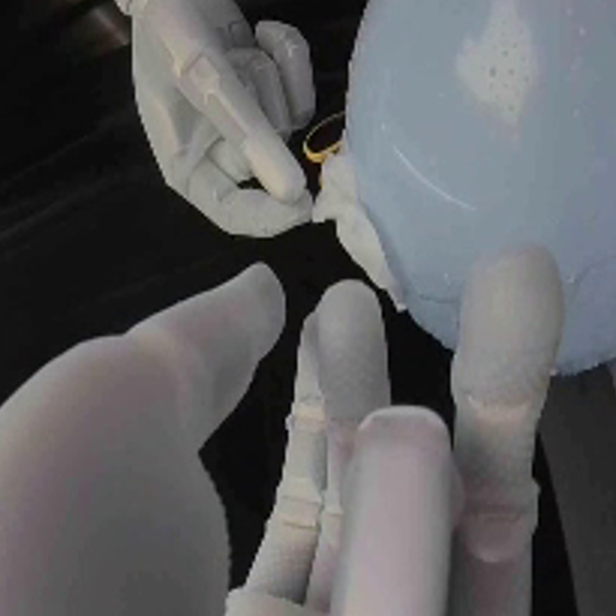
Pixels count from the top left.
Q: Given 50 cm, is the point at x=329, y=16 nearer the camera than that? (Y/N)
A: N.
Q: What is the depth value of the point at x=103, y=148? (Unit: centimetres)
A: 114.8 cm.
Q: The point at x=88, y=220 and the point at x=100, y=19: distance? (Unit: centimetres)
A: 45.0 cm.
Q: Any idea how far the point at x=103, y=148 is from the point at x=28, y=151? (Unit: centimetres)
A: 29.1 cm.
Q: How far does the camera sit from the point at x=118, y=175? (Unit: centimetres)
A: 106.4 cm.
Q: The point at x=10, y=88 — depth? (Unit: centimetres)
A: 97.9 cm.
